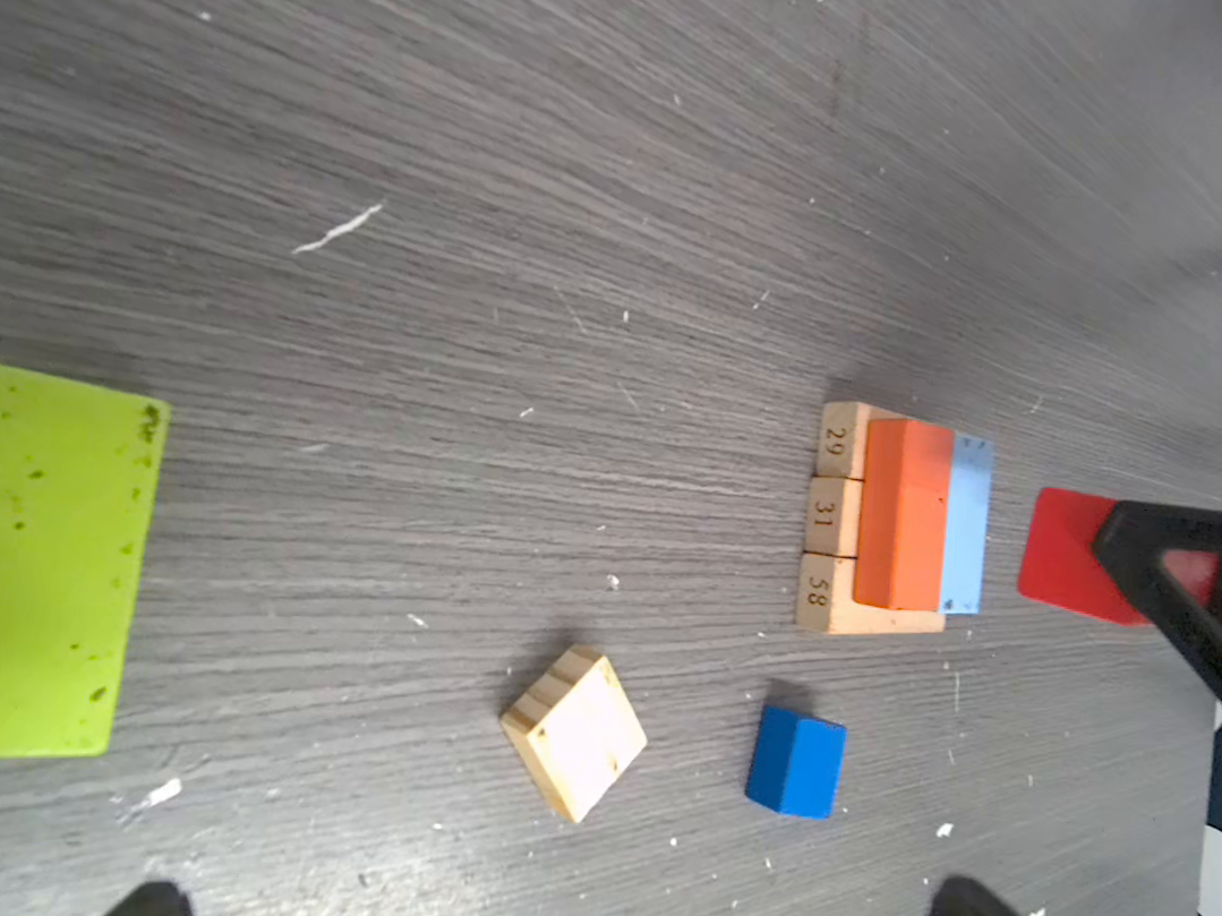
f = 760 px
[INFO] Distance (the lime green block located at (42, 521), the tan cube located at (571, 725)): 5 inches.
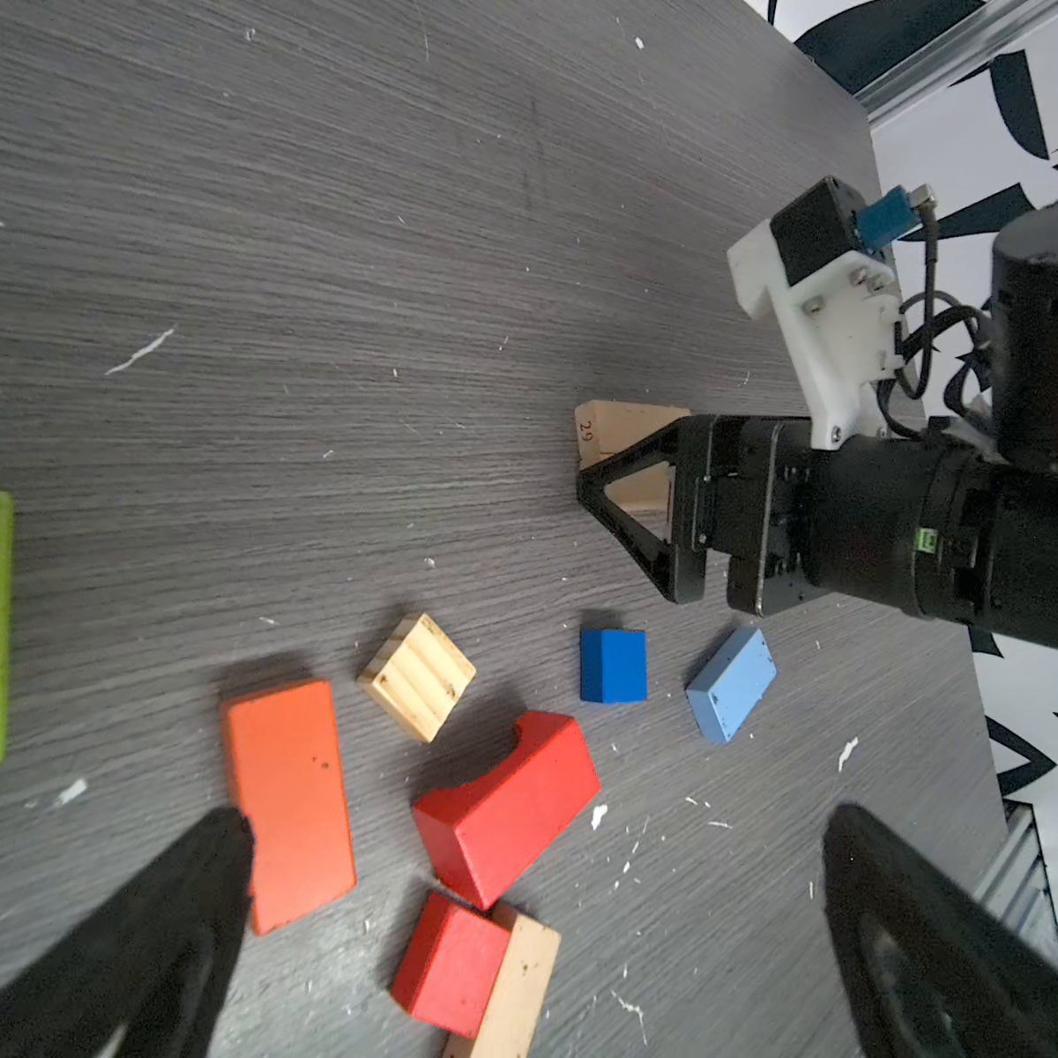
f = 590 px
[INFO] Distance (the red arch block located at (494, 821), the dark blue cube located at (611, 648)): 4 inches.
